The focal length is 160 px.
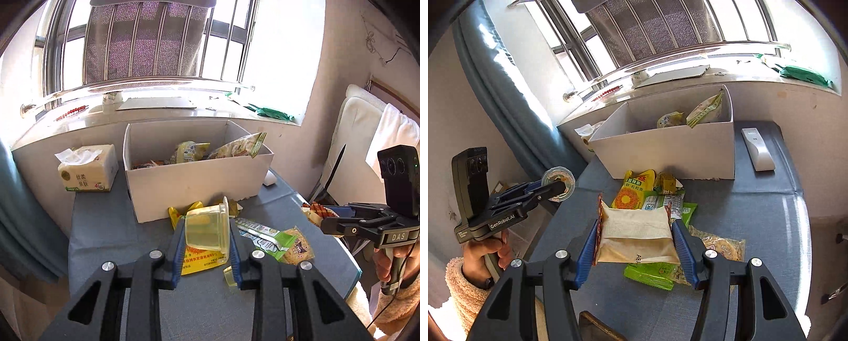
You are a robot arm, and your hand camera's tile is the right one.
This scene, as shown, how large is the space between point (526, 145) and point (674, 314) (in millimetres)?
822

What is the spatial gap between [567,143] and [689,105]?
590 mm

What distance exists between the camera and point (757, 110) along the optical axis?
318 mm

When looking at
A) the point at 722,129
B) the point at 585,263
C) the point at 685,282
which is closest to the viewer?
the point at 585,263

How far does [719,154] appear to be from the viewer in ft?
0.769

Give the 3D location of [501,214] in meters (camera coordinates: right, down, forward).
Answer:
(-0.141, 0.035, 0.125)

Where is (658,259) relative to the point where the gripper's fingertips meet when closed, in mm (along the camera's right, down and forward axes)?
(15, 17, -28)

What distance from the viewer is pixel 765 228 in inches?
6.96

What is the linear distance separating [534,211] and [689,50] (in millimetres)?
1340

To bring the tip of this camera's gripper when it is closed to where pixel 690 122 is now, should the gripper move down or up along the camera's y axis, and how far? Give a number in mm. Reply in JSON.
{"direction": "up", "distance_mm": 123}

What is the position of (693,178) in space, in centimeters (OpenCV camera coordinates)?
(11.5, -0.5, 30.3)

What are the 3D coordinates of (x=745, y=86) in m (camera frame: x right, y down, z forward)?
(0.288, -0.245, 0.290)

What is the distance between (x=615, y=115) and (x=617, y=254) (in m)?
0.386

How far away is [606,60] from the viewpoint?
795 millimetres

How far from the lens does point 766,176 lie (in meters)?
0.229

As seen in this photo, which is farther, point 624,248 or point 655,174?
point 655,174

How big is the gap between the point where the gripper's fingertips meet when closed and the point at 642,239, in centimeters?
2.3

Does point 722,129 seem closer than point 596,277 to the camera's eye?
Yes

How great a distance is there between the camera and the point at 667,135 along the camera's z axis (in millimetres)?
250

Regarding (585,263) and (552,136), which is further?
(552,136)

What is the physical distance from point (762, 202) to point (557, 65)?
1.098 meters

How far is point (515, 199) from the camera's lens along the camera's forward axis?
0.156 metres

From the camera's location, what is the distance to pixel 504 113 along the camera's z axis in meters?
0.501

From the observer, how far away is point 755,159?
0.247 m

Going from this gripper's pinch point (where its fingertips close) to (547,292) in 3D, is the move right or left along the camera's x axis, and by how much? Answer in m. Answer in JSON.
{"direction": "left", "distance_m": 0.038}

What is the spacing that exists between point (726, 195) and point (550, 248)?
39.6 centimetres

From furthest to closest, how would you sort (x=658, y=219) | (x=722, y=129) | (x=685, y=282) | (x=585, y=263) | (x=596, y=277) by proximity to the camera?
(x=596, y=277)
(x=722, y=129)
(x=685, y=282)
(x=658, y=219)
(x=585, y=263)
